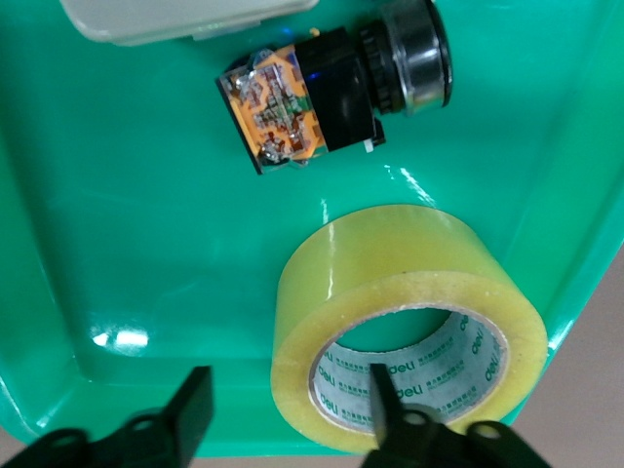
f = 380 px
What would the camera-frame (x right, y down, z forward) coordinates of the tape be, in cm, if you shifted the origin to the gripper's fingertips?
Answer: (3.4, -5.4, -2.9)
